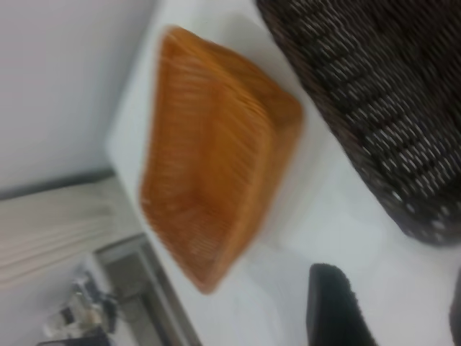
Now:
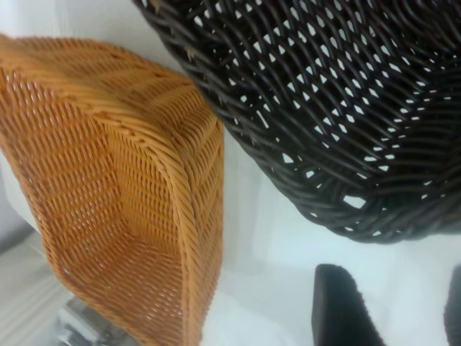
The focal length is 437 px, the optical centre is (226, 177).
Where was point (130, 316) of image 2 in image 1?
[179, 247]
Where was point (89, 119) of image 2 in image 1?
[210, 102]
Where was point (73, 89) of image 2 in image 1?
[231, 79]
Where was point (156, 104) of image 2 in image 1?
[271, 105]
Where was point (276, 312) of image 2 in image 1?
[281, 287]
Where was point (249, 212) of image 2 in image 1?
[293, 202]
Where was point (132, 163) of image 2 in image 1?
[225, 142]
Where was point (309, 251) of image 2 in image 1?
[324, 243]
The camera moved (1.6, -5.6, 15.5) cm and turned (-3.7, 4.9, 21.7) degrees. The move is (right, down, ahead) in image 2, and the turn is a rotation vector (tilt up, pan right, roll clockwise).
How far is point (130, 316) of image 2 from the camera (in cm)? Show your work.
Same point in image 1: (179, 247)
Lens distortion: small
With the camera's turn undone = (179, 247) rotated by (3.7, -4.9, -21.7) degrees = (166, 239)
Parallax in y = 239 - 316 = -77 px
Pixels from centre = 239 - 177 = 62 px
Depth = (focal length * move down - pixels from centre * move ahead) / parallax = (437 * (-5.6) - 62 * 15.5) / (-77) = (-2447.2 - 961) / (-77) = -3408.2 / (-77) = 44.3 cm
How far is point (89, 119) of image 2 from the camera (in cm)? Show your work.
Same point in image 1: (210, 102)
Lens distortion: small
With the camera's turn undone = (210, 102) rotated by (3.7, -4.9, -21.7) degrees = (140, 91)
Parallax in x = 140 - 89 = 51 px
Pixels from centre = 140 - 226 = -86 px
Depth = (focal length * move right - pixels from centre * move ahead) / parallax = (437 * 1.6 - (-86) * 15.5) / 51 = (699.2 - (-1333)) / 51 = 2032.2 / 51 = 39.8 cm
